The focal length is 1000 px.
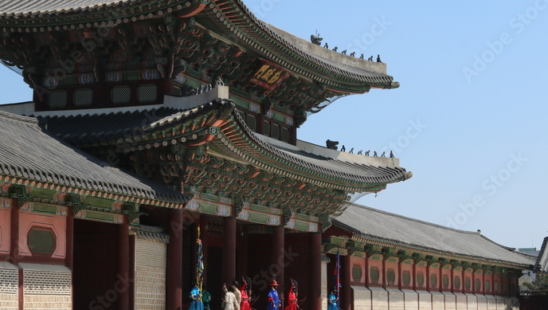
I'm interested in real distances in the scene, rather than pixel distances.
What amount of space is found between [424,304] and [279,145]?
16.2 metres

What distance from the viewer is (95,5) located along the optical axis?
2738 centimetres

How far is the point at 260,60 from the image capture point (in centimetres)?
3249

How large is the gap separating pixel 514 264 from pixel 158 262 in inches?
1379

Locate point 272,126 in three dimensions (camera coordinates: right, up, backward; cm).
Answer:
(-7, 103, -3609)

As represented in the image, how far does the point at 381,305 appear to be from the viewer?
43.6 metres

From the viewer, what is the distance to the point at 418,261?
47809 mm

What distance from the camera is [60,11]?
90.3ft

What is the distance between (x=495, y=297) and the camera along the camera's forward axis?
57178 mm

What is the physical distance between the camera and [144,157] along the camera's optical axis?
27076 mm

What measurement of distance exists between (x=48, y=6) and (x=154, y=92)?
156 inches

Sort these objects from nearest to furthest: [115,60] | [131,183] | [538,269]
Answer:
[131,183] < [115,60] < [538,269]

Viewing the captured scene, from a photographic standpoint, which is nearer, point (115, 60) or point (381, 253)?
point (115, 60)

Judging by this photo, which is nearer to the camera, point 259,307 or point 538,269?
point 259,307

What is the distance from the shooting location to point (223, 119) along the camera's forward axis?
25846mm

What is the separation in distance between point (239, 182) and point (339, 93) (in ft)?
32.1

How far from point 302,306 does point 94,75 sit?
12.0 metres

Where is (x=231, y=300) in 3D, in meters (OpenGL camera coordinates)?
(-1.20, -4.08, -28.27)

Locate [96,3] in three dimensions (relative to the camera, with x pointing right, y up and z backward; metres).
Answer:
(-4.98, 4.25, -28.22)

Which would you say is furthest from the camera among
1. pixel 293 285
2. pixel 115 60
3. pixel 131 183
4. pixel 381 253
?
pixel 381 253

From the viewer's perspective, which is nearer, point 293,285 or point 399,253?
point 293,285

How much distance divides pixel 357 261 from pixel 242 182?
13040 mm

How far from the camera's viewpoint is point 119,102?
2911cm
